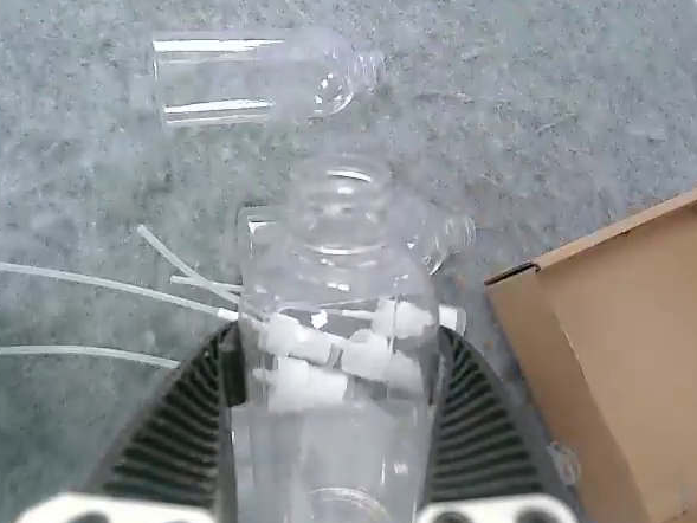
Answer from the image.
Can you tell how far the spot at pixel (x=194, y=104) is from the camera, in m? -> Looks like 0.280m.
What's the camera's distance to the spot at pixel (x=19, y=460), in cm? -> The camera is 22.8cm from the spot at pixel (x=19, y=460).
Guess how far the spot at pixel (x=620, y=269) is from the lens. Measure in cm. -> Estimated at 32.1cm.
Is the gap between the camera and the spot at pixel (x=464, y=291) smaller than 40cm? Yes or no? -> Yes
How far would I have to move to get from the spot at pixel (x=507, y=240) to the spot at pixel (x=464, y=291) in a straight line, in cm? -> Straight line: 4.0cm.
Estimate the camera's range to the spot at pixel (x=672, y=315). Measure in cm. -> It's 32.2cm away.
